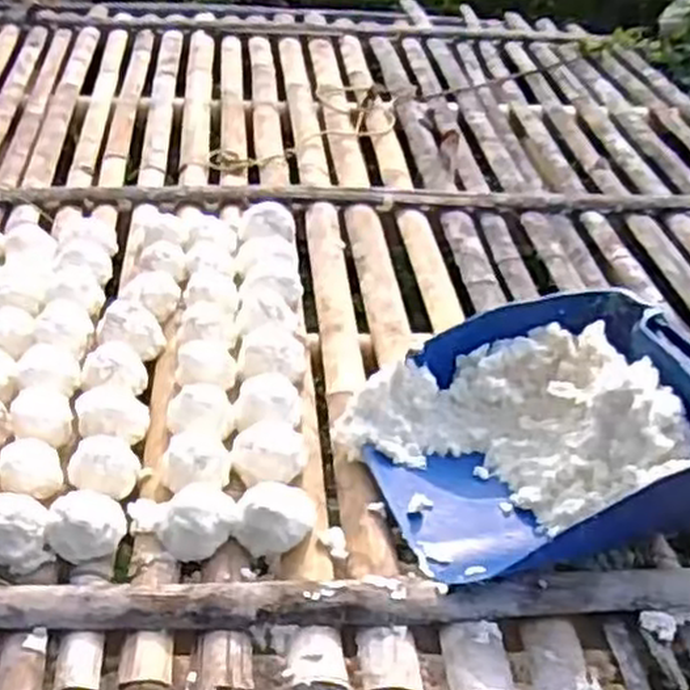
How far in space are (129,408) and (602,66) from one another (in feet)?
4.656

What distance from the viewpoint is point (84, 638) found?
737 millimetres

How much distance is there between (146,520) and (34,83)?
1.195 m

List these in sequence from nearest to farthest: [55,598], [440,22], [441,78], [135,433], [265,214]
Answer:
1. [55,598]
2. [135,433]
3. [265,214]
4. [441,78]
5. [440,22]

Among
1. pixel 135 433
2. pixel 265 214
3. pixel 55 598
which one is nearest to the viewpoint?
pixel 55 598

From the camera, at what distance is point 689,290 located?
128.6cm

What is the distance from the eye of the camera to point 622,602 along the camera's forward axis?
0.806 metres

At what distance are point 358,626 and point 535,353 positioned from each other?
36.5 centimetres

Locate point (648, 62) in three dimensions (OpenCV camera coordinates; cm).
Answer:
(62.2, -58.0, 201.8)

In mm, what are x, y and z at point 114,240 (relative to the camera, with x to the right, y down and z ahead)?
(-334, -150, 1274)

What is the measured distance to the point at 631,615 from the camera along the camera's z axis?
0.806m

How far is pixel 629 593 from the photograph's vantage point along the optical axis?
80.7cm

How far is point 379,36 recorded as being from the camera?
80.90 inches

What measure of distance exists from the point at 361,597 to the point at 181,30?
156.5 cm

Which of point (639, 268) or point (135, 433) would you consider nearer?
point (135, 433)

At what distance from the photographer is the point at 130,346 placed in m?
1.013

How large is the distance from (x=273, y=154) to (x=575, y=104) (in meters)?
0.616

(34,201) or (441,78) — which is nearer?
(34,201)

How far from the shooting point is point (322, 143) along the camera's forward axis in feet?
5.199

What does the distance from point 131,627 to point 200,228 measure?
66.7cm

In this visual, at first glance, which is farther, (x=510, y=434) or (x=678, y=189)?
(x=678, y=189)

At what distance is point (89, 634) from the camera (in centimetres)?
74.3

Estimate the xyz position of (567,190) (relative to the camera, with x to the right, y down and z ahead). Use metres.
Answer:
(0.351, -0.242, 1.515)
